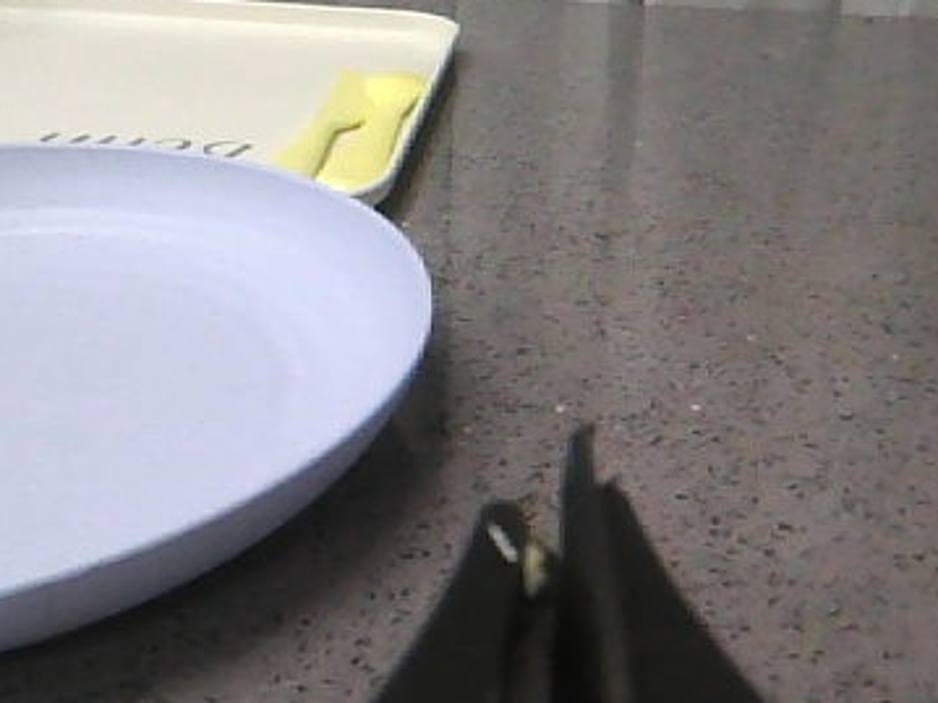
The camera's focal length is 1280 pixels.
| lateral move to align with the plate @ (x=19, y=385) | Left 13 cm |
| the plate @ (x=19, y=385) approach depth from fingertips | 19 cm |
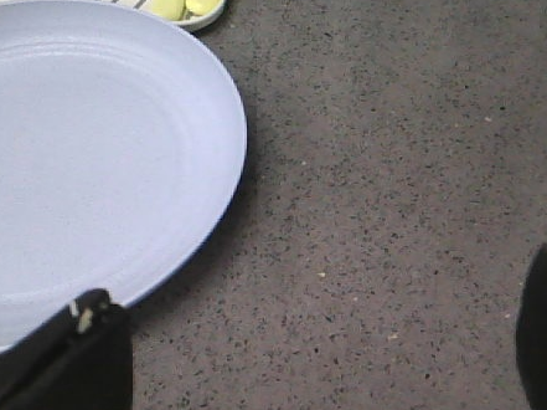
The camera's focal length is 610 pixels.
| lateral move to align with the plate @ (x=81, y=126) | Left 13 cm |
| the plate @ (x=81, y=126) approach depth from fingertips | 24 cm |
